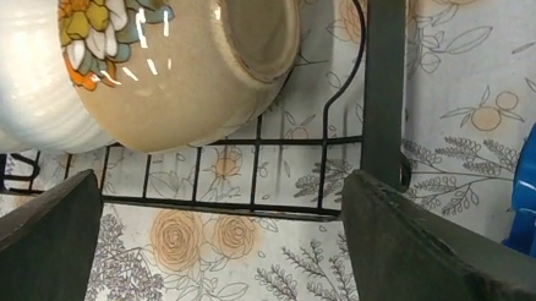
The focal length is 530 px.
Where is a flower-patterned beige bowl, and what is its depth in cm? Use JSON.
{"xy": [180, 18], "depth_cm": 19.4}
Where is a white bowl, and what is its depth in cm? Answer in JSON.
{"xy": [10, 10], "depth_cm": 23.5}
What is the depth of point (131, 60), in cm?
20.0
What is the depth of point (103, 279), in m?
0.34
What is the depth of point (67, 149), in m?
0.27
